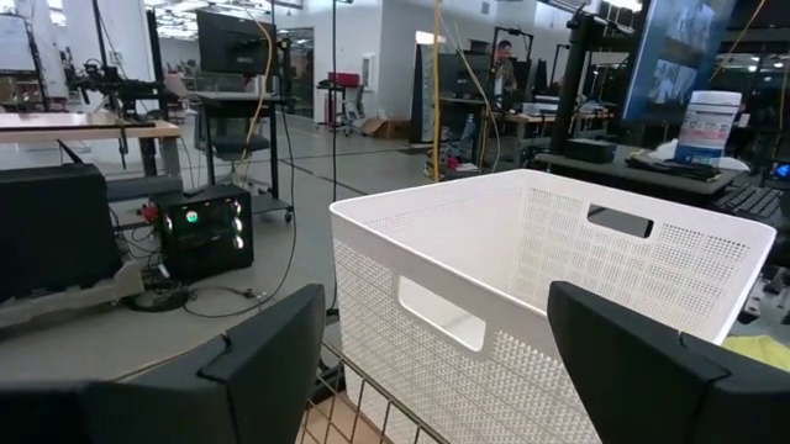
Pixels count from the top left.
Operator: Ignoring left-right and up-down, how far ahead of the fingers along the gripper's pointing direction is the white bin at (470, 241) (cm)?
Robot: That'd be 41.0 centimeters.
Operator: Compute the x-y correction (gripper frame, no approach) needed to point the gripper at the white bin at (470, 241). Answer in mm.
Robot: Move the gripper 87 millimeters to the right and 150 millimeters down.
